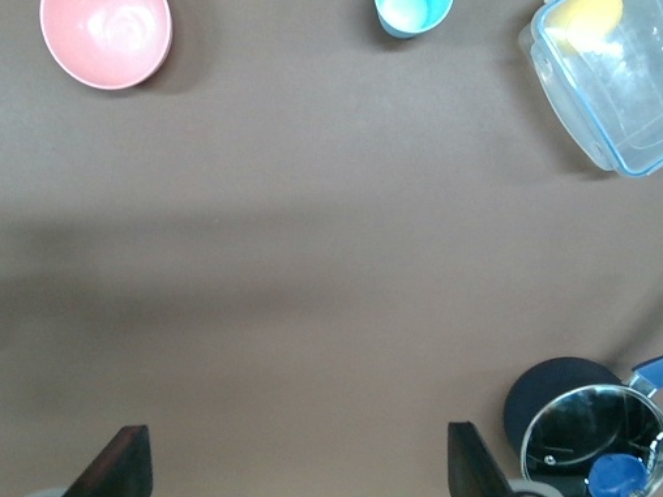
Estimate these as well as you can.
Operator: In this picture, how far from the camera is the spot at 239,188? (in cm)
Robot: about 60.1 cm
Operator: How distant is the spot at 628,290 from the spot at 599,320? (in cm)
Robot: about 5.0 cm
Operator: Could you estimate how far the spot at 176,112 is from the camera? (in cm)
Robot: about 58.4 cm
